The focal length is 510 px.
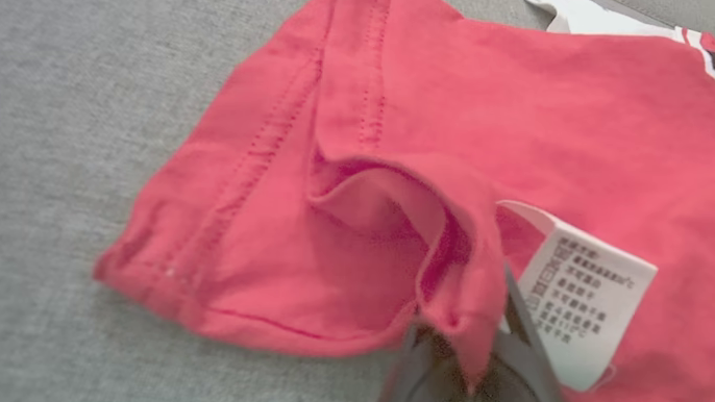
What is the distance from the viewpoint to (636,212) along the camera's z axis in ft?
0.45

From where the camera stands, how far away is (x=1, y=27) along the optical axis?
0.14 metres

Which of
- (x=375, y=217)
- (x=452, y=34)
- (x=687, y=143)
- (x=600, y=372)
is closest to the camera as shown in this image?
(x=600, y=372)

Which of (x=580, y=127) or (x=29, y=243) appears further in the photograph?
(x=580, y=127)

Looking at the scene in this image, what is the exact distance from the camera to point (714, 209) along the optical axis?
5.05 inches

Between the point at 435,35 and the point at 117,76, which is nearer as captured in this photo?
the point at 117,76

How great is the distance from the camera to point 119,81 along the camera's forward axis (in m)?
0.14

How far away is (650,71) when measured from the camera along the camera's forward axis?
17.7 centimetres

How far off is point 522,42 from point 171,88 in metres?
0.12

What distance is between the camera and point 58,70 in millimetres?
137

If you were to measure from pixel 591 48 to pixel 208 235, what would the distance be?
0.513 feet

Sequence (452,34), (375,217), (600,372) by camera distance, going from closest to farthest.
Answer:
(600,372) < (375,217) < (452,34)

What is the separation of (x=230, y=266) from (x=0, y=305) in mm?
38

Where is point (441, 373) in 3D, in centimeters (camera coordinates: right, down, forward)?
(1.2, 2.6, 7.4)

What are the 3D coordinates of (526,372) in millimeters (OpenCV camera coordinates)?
(24, 25, 70)

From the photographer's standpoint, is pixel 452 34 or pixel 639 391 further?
pixel 452 34

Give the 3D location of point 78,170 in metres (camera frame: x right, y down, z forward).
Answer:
(-0.057, -0.006, 0.120)

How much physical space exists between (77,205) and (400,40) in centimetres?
10.5

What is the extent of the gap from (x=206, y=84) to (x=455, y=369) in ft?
0.34

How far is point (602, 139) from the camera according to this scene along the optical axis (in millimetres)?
160

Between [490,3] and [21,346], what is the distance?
0.711ft

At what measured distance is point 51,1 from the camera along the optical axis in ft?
0.50

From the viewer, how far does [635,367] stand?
105 millimetres
